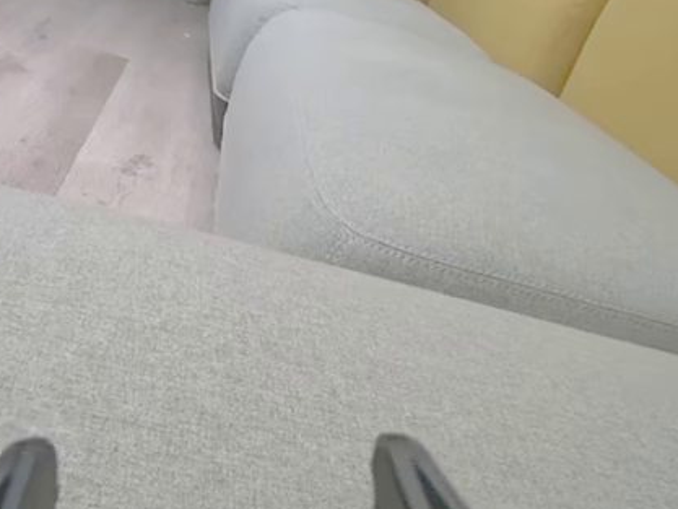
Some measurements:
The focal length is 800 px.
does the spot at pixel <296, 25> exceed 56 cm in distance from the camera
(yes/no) Yes
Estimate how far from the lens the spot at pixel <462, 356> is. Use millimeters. 358 mm
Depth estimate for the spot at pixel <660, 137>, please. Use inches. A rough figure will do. 52 in
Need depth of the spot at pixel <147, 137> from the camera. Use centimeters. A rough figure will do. 173 cm
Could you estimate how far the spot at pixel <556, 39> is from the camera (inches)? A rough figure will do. 69 in
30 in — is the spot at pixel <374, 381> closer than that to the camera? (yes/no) Yes
